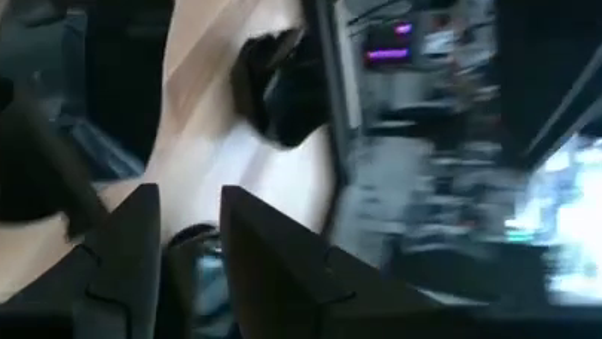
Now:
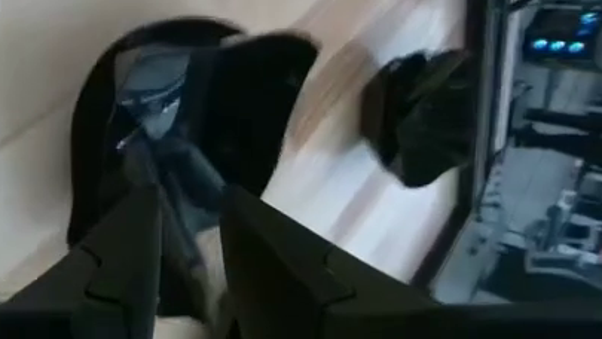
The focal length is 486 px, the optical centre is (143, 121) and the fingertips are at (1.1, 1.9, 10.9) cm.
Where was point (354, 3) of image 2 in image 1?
out of view
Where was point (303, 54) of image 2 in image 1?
[160, 2]
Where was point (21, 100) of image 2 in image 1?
out of view
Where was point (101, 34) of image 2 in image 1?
out of view
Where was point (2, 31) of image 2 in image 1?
out of view
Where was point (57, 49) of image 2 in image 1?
out of view
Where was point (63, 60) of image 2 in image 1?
out of view
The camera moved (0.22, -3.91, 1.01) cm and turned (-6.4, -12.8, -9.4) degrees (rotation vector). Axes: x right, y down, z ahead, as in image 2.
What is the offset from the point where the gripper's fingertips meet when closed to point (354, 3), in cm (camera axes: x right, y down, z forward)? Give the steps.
In image 1: out of view, so can't triangulate
Estimated depth ~ 30.9 cm
Right of the camera = (x - centre x) * depth / focal length = (354 - 143) * 30.9 / 486 = 13.4 cm
Down from the camera = (y - centre y) * depth / focal length = (3 - 121) * 30.9 / 486 = -7.5 cm
Offset = (right, down, depth) - fingertips = (13.4, -7.5, 30.9) - (1.1, 1.9, 10.9) = (12.3, -9.4, 20.0) cm
Between the fingers? no
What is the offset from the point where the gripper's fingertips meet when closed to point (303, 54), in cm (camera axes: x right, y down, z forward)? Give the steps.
In image 1: (160, 2)
Lens distortion: small
With the camera's turn undone = (160, 2) rotated by (6.4, 12.8, 9.4) degrees = (299, -49)
Disparity in y = -49 - 54 = -103 px
Pixels from centre = -49 - 121 = -170 px
Depth = (focal length * move down - pixels from centre * move ahead) / disparity = (486 * (-3.91) - (-170) * 1.01) / (-103) = (-1900.26 - (-171.7)) / (-103) = -1728.56 / (-103) = 16.8 cm
Right of the camera = (x - centre x) * depth / focal length = (303 - 143) * 16.8 / 486 = 5.5 cm
Down from the camera = (y - centre y) * depth / focal length = (54 - 121) * 16.8 / 486 = -2.3 cm
Offset = (right, down, depth) - fingertips = (5.5, -2.3, 16.8) - (1.1, 1.9, 10.9) = (4.4, -4.2, 5.9) cm
Between the fingers? no
